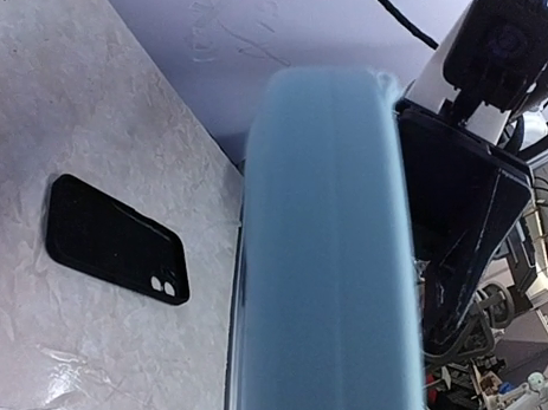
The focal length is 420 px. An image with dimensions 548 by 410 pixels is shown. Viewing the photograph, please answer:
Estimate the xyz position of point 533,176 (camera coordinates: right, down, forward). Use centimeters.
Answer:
(52.7, -5.3, 73.9)

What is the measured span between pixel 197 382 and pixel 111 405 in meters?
0.103

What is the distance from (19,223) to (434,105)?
0.889ft

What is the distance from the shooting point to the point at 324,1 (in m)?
0.574

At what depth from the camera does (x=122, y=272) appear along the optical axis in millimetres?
327

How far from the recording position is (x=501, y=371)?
335.3 centimetres

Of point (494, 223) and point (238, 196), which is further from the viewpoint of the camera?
point (238, 196)

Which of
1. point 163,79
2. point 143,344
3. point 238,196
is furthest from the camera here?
point 238,196

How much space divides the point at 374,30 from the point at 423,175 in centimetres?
50.0

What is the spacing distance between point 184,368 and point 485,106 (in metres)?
0.307

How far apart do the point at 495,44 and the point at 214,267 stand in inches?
15.49

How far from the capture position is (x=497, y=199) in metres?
0.158

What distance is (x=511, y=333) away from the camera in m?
3.454

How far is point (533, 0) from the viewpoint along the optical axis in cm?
11.2

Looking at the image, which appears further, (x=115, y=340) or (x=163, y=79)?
(x=163, y=79)

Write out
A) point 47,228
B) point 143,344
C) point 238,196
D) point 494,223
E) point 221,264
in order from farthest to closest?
point 238,196 → point 221,264 → point 143,344 → point 47,228 → point 494,223

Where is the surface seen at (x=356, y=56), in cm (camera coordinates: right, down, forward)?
(12.9, -23.6, 62.4)

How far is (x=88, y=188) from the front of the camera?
324 millimetres

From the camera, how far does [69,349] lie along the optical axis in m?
0.248

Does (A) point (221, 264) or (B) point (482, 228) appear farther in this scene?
(A) point (221, 264)

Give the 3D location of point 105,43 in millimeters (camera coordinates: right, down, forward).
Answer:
(-209, -193, 457)

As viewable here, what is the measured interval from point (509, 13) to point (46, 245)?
303mm

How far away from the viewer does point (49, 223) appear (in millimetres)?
278
